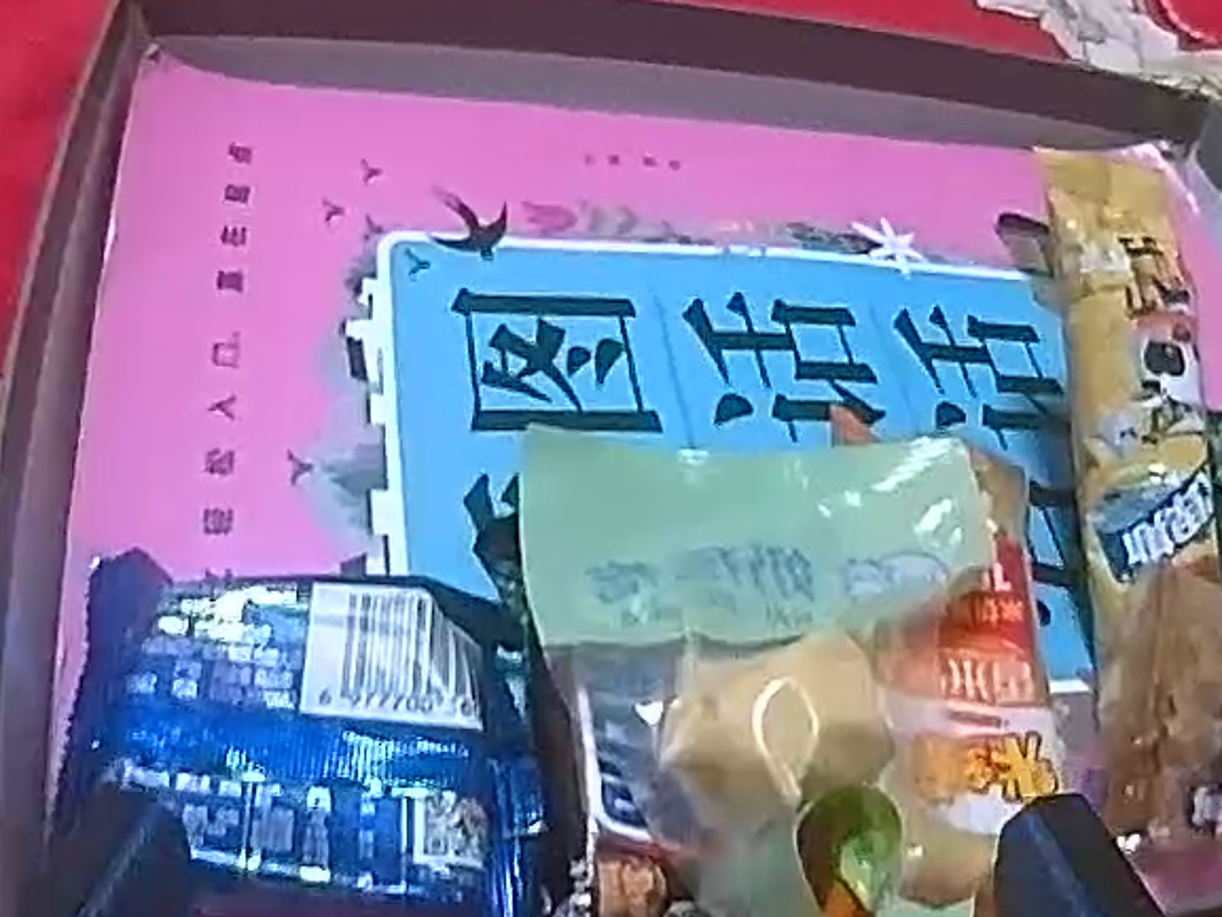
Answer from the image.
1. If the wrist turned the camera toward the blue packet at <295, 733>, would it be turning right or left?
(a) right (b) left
b
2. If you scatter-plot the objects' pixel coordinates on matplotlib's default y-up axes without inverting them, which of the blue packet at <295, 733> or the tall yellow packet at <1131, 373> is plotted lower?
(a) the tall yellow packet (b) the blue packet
a
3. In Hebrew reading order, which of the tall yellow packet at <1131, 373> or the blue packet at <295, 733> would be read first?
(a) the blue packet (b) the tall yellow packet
b
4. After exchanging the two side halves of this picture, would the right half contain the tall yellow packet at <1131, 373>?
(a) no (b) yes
a
